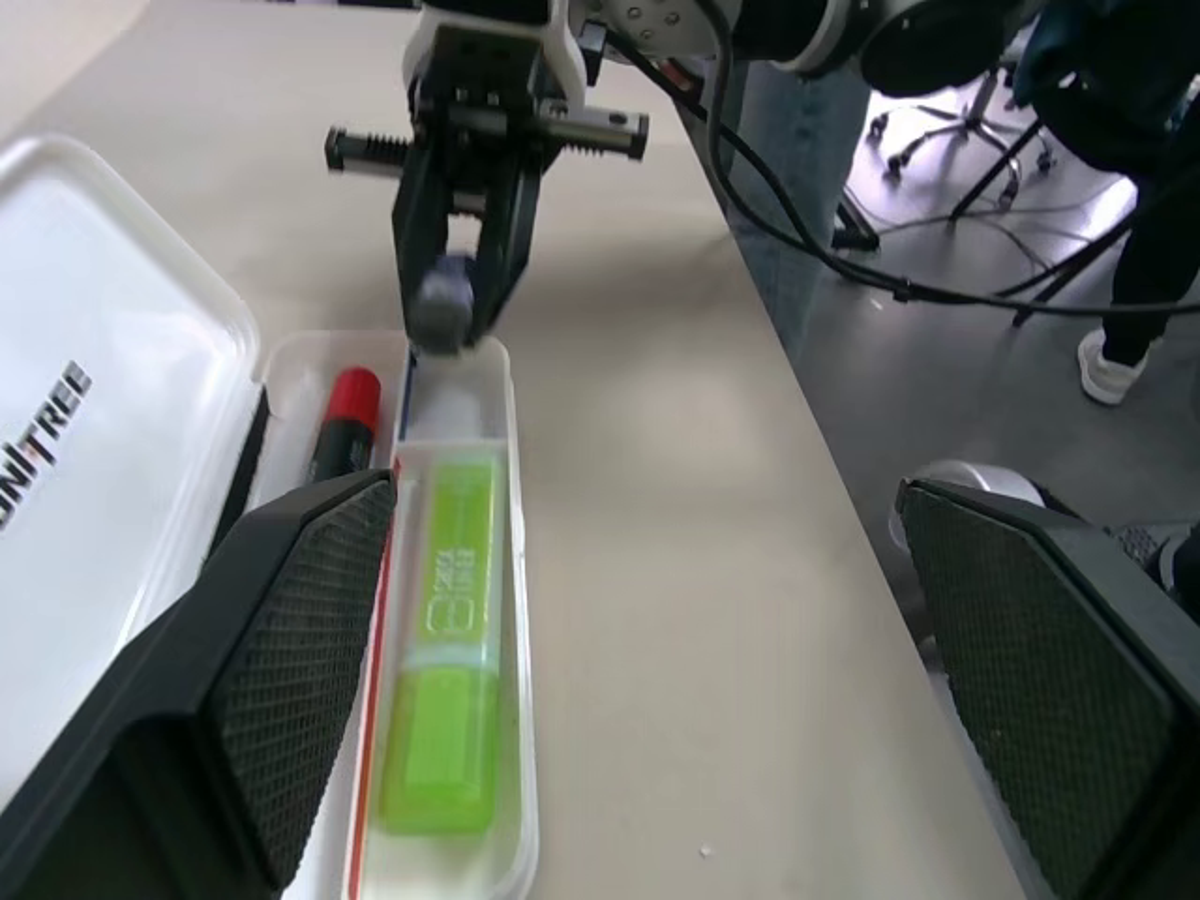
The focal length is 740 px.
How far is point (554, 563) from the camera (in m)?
0.226
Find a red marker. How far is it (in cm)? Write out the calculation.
Position in the image: (351, 413)
Endpoints: (322, 420), (374, 435)
Apparent size = sqrt((374 - 322)^2 + (435 - 420)^2) = 54 px
Real size ≈ 1.8 cm
Depth = focal length * real size / apparent size = 740 * 1.8 / 54 = 24.7 cm
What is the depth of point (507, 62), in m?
0.240
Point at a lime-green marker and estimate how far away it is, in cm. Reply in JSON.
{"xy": [439, 760], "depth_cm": 17.3}
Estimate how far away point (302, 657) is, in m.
0.072
